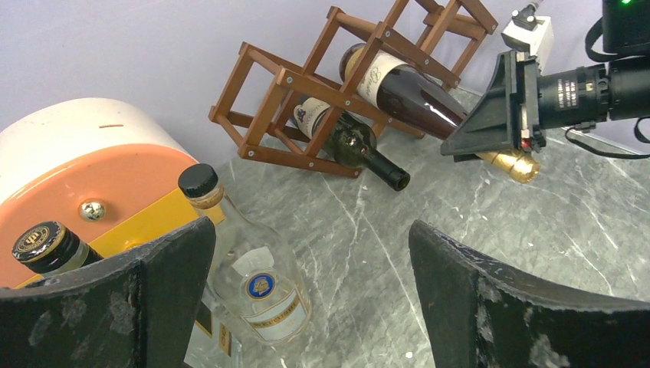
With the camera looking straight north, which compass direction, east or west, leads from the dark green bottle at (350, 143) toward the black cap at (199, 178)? west
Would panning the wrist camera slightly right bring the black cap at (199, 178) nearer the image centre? no
